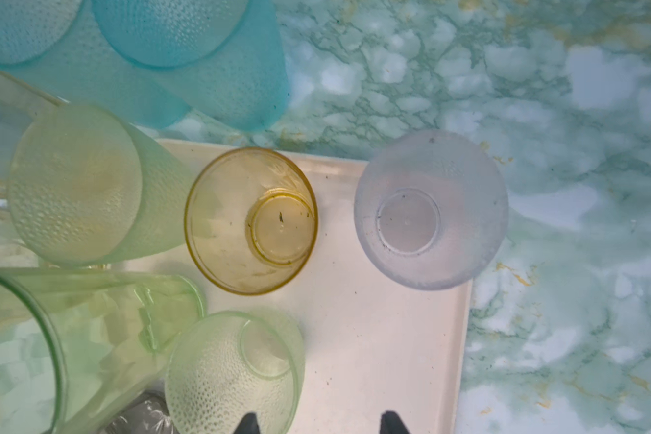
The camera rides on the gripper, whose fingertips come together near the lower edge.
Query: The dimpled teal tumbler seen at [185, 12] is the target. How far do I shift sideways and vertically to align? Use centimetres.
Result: 5.6 left, then 10.7 up
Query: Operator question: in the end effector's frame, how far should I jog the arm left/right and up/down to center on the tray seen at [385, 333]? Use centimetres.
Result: 5.2 right, then 7.5 down
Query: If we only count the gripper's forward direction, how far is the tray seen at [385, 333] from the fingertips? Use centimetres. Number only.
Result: 12.4
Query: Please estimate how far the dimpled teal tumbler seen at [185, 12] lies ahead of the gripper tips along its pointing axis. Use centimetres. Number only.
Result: 11.3
